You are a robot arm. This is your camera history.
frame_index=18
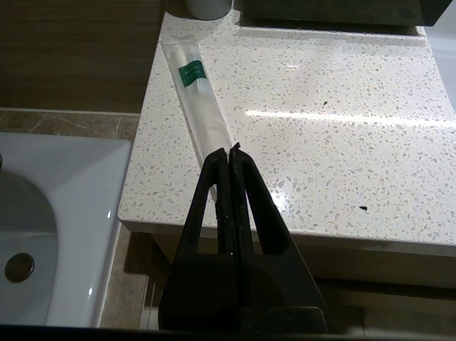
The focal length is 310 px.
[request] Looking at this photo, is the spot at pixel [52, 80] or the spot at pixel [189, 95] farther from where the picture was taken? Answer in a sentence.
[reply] The spot at pixel [52, 80] is more distant.
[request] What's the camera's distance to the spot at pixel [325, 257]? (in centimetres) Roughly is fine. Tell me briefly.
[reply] About 31 cm from the camera.
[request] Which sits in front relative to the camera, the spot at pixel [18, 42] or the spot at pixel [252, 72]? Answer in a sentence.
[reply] The spot at pixel [252, 72] is closer.
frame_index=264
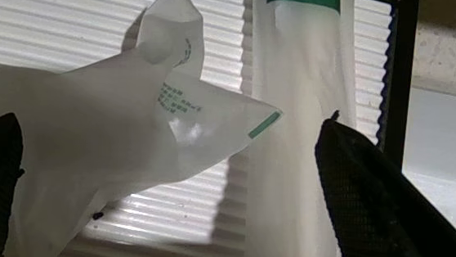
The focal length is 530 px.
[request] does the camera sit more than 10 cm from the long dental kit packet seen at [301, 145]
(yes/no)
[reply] yes
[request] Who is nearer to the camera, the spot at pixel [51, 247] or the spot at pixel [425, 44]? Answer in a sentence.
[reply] The spot at pixel [51, 247] is nearer.
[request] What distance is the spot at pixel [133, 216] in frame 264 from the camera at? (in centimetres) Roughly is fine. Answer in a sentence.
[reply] The depth is 16 cm.
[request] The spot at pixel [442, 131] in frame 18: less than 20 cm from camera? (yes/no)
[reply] no
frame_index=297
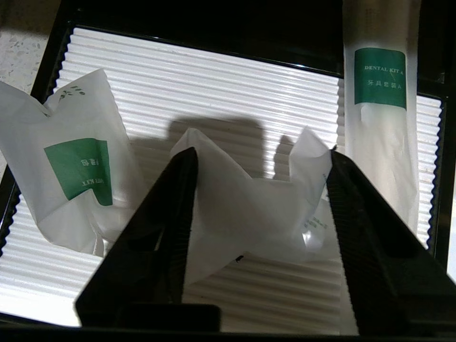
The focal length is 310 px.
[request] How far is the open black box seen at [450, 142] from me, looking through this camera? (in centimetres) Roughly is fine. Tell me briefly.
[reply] Somewhere near 15 cm.
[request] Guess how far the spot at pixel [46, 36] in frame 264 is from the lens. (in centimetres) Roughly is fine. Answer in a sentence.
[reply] It's about 17 cm away.
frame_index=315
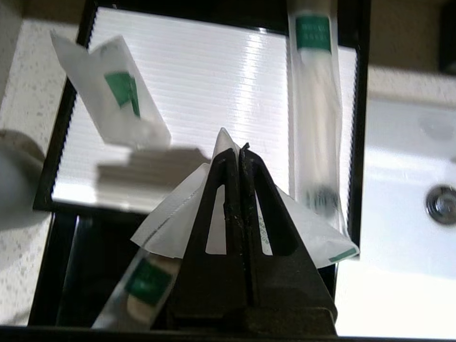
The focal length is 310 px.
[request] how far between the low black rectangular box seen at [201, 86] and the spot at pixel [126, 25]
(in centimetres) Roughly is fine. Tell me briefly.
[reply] About 7 cm.
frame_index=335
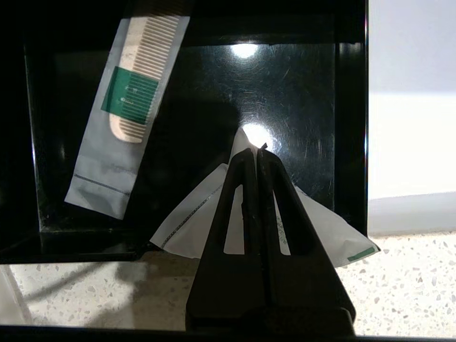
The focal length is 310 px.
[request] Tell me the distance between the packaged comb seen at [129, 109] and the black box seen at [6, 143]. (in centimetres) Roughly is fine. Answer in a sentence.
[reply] They're about 7 cm apart.
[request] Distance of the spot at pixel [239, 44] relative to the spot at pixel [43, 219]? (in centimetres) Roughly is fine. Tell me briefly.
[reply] Close to 17 cm.
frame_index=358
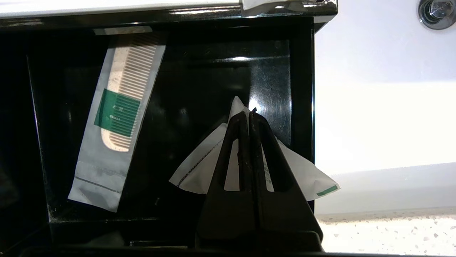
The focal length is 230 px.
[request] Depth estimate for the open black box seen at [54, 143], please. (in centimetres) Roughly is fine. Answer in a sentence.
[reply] That's 18 cm.
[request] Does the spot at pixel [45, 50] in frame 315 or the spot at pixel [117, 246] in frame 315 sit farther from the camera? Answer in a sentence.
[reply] The spot at pixel [45, 50] in frame 315 lies farther out.
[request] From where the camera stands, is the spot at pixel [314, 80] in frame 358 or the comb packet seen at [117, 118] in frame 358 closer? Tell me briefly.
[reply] The spot at pixel [314, 80] in frame 358, I think.
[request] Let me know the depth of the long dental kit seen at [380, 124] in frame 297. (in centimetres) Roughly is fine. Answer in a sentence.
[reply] Its depth is about 14 cm.
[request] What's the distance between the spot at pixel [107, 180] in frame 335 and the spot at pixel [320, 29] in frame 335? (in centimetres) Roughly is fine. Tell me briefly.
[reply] About 16 cm.
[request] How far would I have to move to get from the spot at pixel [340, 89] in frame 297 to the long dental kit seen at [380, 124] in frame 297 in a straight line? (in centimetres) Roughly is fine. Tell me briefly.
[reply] 3 cm or so.
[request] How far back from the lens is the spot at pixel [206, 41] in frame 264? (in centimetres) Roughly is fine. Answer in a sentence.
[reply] I'd estimate 18 cm.
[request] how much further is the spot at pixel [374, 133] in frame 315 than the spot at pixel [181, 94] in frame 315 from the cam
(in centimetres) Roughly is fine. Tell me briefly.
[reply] 17 cm more distance.
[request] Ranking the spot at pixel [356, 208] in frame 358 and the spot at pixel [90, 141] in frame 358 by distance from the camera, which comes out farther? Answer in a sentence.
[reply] My answer is the spot at pixel [356, 208] in frame 358.
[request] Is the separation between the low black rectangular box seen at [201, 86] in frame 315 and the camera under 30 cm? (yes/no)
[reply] yes
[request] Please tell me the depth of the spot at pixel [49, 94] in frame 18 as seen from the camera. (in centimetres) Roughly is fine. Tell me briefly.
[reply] 58 cm or so.
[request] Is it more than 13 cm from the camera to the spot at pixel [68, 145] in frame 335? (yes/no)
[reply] yes
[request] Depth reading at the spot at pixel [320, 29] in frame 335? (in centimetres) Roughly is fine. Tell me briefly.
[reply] 19 cm, roughly.
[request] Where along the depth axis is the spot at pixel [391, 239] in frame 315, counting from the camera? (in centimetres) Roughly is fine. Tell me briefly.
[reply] Close to 43 cm.
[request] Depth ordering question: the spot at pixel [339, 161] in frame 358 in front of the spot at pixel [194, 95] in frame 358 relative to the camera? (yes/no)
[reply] no
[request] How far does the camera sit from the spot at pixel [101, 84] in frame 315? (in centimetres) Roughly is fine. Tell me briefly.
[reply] Estimated at 18 cm.
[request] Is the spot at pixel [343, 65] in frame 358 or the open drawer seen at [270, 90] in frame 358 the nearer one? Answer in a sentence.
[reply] The open drawer seen at [270, 90] in frame 358 is in front.
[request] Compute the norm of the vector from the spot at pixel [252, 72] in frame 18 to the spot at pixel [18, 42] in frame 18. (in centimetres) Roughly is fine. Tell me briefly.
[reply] approx 40 cm
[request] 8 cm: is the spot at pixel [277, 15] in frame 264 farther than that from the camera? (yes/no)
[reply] yes
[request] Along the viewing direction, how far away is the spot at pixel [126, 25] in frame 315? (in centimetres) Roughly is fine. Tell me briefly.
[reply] Roughly 22 cm.
